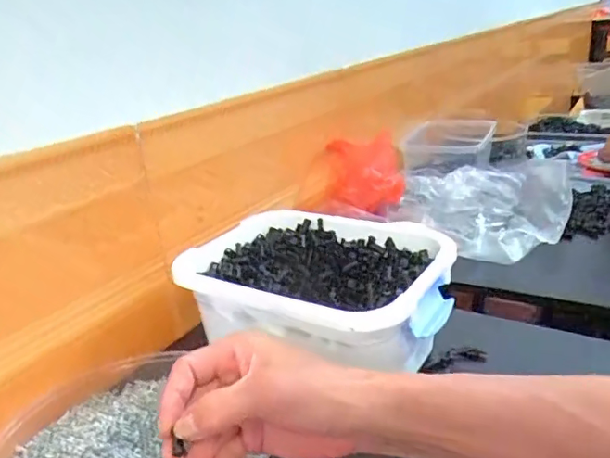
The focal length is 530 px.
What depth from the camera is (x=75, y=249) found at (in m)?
0.512

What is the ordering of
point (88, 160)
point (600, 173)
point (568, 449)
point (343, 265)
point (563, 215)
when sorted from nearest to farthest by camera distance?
point (568, 449)
point (88, 160)
point (343, 265)
point (563, 215)
point (600, 173)

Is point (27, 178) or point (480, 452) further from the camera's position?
point (27, 178)

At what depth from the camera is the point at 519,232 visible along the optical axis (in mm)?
701

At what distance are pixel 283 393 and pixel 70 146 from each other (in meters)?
0.311

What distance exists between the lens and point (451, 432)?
33.5 cm

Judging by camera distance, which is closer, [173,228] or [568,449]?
[568,449]

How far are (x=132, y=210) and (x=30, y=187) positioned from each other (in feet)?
0.379

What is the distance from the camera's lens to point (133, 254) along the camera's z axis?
22.43 inches

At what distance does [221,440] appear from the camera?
12.99 inches

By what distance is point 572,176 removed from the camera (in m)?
0.992

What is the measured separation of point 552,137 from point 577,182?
0.673 meters

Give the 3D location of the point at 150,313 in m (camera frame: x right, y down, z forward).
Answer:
(-0.176, 0.096, 0.598)

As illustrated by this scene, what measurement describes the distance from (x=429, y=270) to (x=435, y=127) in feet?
2.589

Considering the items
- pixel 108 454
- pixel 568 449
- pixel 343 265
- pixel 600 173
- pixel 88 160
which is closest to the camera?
pixel 568 449

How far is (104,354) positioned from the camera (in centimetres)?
53.7

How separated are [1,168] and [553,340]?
557 mm

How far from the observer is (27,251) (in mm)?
467

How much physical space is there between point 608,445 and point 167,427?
0.886 feet

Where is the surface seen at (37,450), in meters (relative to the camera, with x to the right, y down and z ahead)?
(-0.231, 0.191, 0.453)

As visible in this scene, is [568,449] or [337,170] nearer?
[568,449]

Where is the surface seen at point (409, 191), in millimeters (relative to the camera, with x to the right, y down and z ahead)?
(176, -63, 888)

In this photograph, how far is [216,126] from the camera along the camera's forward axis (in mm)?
647
